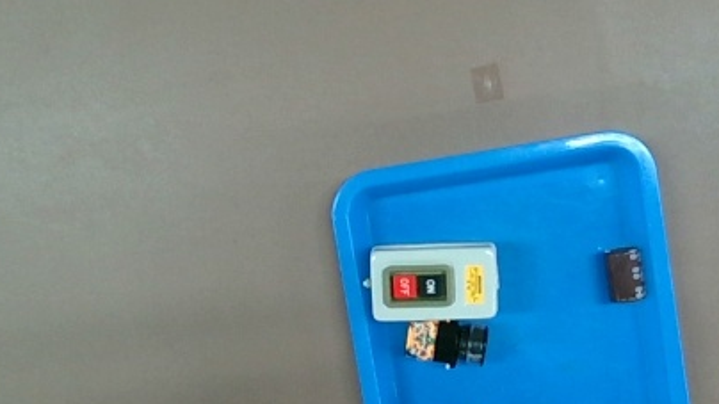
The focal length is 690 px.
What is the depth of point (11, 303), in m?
0.606
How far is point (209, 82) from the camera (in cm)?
58.5
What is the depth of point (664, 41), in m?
0.569
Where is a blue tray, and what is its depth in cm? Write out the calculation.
Position in the image: (581, 376)
Edges: (361, 371), (677, 322)
Apparent size = sqrt((677 - 361)^2 + (371 - 322)^2) = 320 px
Physical size ≈ 26.2 cm
Depth = focal length * physical size / apparent size = 690 * 26.2 / 320 = 56.5 cm
